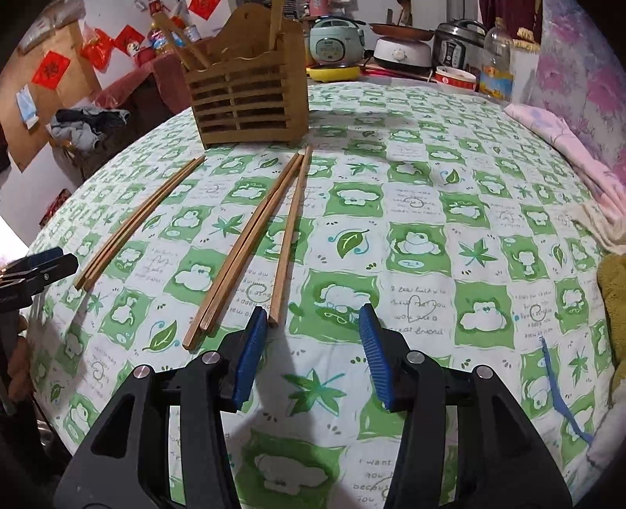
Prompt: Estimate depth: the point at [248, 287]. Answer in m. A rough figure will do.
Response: 0.14 meters

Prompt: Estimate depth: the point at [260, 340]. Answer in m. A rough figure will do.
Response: 0.10 meters

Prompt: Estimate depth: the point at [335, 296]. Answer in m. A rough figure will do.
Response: 0.13 meters

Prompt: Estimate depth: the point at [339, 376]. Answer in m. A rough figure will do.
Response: 0.10 meters

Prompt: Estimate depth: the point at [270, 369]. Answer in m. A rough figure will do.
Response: 0.11 meters

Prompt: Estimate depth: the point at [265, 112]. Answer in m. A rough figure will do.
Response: 0.24 meters

